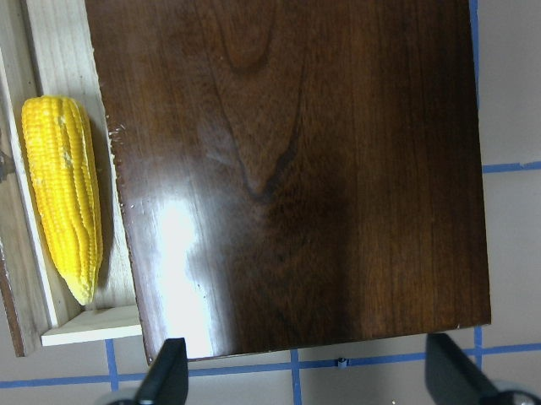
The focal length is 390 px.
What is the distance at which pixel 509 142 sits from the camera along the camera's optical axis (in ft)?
1.589

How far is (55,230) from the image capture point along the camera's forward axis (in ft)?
1.125

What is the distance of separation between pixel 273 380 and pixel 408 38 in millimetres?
438

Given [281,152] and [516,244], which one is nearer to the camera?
[281,152]

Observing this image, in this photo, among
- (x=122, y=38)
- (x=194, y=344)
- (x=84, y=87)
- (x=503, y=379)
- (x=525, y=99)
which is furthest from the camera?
(x=503, y=379)

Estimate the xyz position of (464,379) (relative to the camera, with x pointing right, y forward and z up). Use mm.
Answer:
(56, 115, -52)

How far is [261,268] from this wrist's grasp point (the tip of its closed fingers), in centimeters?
12.9

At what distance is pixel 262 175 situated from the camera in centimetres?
27.9

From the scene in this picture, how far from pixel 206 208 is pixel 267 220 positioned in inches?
1.75

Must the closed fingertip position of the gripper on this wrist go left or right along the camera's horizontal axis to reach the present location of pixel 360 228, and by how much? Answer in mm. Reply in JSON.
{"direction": "right", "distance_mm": 51}

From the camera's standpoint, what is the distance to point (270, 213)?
0.926 ft

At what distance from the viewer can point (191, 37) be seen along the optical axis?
0.882 feet

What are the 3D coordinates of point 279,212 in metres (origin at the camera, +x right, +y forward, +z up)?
(0.005, 0.282, -0.006)

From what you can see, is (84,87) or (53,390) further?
(53,390)

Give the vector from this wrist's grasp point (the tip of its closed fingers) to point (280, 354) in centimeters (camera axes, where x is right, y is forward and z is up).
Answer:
(-0.3, 35.4, -14.1)

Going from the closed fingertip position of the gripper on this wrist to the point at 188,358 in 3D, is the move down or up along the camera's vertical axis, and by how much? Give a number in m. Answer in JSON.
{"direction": "down", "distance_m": 0.058}

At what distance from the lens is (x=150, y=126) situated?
27.5cm

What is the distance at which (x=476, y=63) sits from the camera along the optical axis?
1.556 ft

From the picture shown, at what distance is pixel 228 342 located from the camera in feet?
0.959

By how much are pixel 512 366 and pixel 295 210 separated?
436 millimetres

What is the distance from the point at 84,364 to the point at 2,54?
0.390 meters

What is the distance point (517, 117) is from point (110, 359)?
1.982ft

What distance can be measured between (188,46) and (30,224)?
21.1cm

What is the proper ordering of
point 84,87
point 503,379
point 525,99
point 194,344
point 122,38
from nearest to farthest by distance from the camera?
1. point 122,38
2. point 194,344
3. point 84,87
4. point 525,99
5. point 503,379

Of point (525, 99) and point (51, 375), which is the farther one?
point (51, 375)

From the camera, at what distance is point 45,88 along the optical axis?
368 mm

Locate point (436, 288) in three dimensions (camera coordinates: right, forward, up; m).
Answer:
(0.121, 0.289, -0.063)
